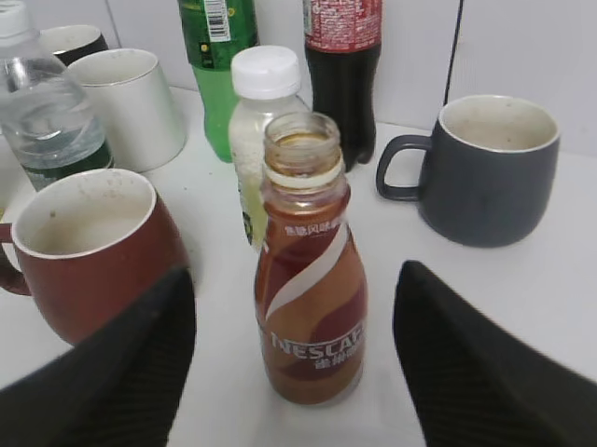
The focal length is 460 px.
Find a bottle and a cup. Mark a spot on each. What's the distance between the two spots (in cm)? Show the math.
Bottle: pixel (310, 281), depth ≈ 18.8 cm
Cup: pixel (481, 193), depth ≈ 29.4 cm
Offset across the image ≈ 11.9 cm
Depth offset = 29.4 - 18.8 = 10.6 cm
Total distance = √(offset across the image² + depth offset²) = √(11.9² + 10.6²) = 15.9 cm
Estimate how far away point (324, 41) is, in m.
0.334
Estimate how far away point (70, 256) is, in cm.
22.4
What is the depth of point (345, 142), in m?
0.392
